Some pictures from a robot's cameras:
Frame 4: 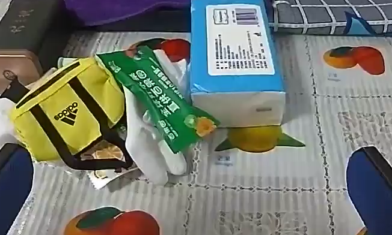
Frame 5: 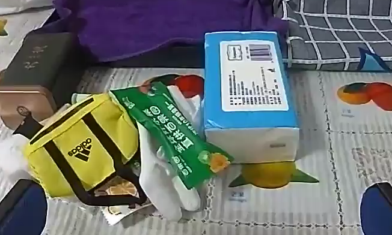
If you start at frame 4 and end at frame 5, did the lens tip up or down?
up
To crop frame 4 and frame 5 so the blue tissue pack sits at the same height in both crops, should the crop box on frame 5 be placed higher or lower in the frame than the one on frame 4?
lower
